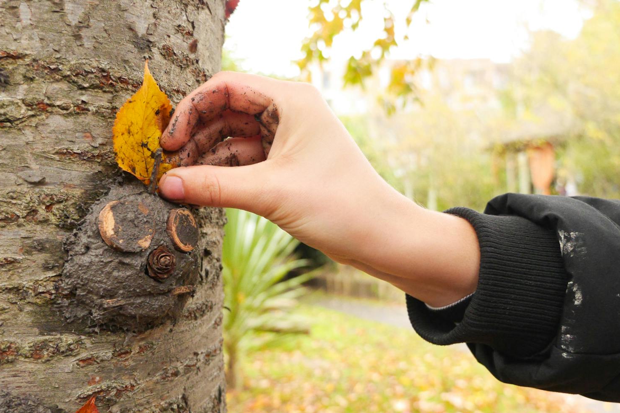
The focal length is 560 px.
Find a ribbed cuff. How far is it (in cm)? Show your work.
Pixel: (505, 289)
Opposite edges: (469, 341), (547, 230)
Size in pixels = sqrt((547 - 469)**2 + (341 - 230)**2) = 136 px
Physical size ~ 7.9 cm
Distance = focal length * physical size / size in pixels = 560 * 7.9 / 136 = 32.5 cm
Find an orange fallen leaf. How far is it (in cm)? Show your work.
Pixel: (142, 129)
Opposite edges: (135, 175), (146, 63)
Size in pixels = sqrt((146 - 135)**2 + (175 - 63)**2) = 113 px
Physical size ~ 5.3 cm
Distance = focal length * physical size / size in pixels = 560 * 5.3 / 113 = 26.3 cm
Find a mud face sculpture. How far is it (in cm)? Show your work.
Pixel: (131, 262)
Opposite edges: (79, 319), (180, 207)
Size in pixels = sqrt((180 - 79)**2 + (319 - 207)**2) = 151 px
Physical size ~ 6.8 cm
Distance = focal length * physical size / size in pixels = 560 * 6.8 / 151 = 25.2 cm
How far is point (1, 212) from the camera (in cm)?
24.4
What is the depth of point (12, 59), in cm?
24.6
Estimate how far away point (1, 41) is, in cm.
24.4
